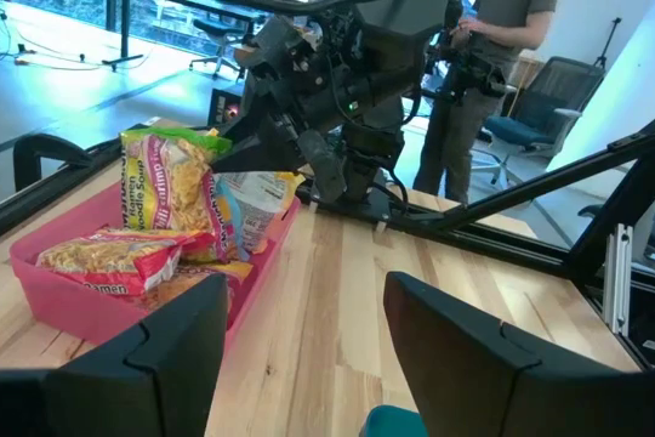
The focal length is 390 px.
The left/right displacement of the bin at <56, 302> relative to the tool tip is 7.1 inches to the left.
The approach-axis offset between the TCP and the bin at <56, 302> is 6.5 inches.
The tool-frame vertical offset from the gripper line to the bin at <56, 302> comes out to 4.2 inches down.
